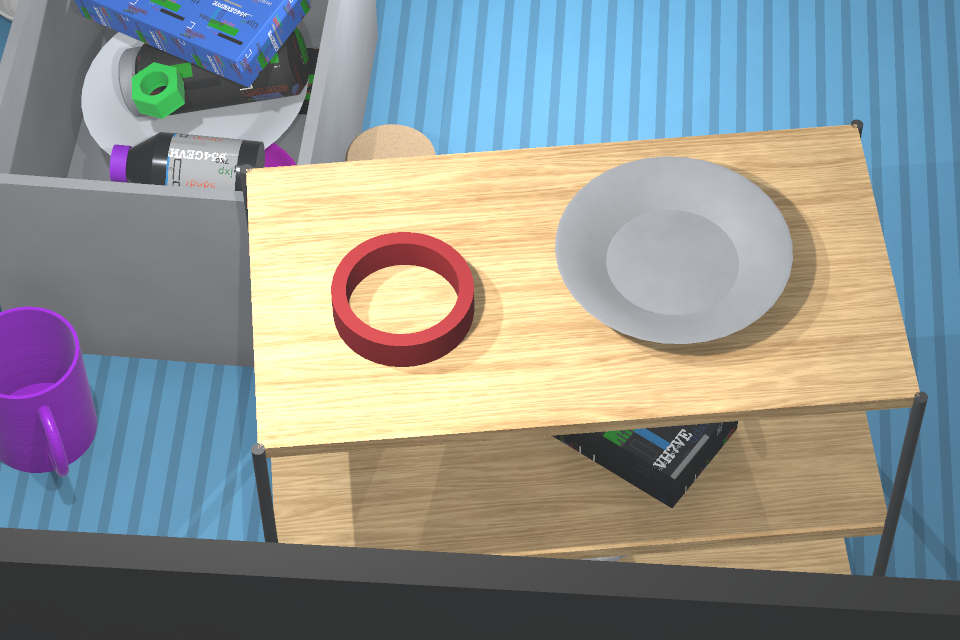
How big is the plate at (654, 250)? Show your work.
Actual size ~ 16.1 cm
Endpoints: (555, 250), (792, 250)
Size in pixels = 792 - 555 = 237 px
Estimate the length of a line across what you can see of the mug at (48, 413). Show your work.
Actual size ~ 13.2 cm
Endpoints: (48, 310), (48, 471)
Size in pixels = 471 - 310 = 161 px
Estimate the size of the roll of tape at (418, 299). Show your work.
Actual size ~ 9.4 cm
Endpoints: (332, 299), (473, 299)
Size in pixels = 473 - 332 = 141 px
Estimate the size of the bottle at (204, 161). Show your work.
Actual size ~ 12.3 cm
Endpoints: (111, 154), (264, 166)
Size in pixels = sqrt((264 - 111)**2 + (166 - 154)**2) = 153 px
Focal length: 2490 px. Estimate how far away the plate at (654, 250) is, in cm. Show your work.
Depth = focal length * actual size / size in pixels = 2490 * 16.1 / 237 = 169.2 cm
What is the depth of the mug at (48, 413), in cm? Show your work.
Depth = focal length * actual size / size in pixels = 2490 * 13.2 / 161 = 204.1 cm
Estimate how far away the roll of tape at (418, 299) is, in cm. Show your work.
Depth = focal length * actual size / size in pixels = 2490 * 9.4 / 141 = 166.0 cm
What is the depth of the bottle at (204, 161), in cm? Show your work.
Depth = focal length * actual size / size in pixels = 2490 * 12.3 / 153 = 200.2 cm
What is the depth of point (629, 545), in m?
1.759
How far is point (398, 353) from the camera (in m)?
1.642
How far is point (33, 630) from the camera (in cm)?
131.9
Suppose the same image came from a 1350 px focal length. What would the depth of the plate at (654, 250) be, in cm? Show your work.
Depth = focal length * actual size / size in pixels = 1350 * 16.1 / 237 = 91.7 cm
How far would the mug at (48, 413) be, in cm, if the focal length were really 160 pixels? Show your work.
Depth = focal length * actual size / size in pixels = 160 * 13.2 / 161 = 13.1 cm
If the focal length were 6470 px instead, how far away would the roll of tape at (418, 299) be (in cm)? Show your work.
Depth = focal length * actual size / size in pixels = 6470 * 9.4 / 141 = 431.3 cm
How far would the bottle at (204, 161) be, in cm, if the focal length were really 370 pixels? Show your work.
Depth = focal length * actual size / size in pixels = 370 * 12.3 / 153 = 29.7 cm
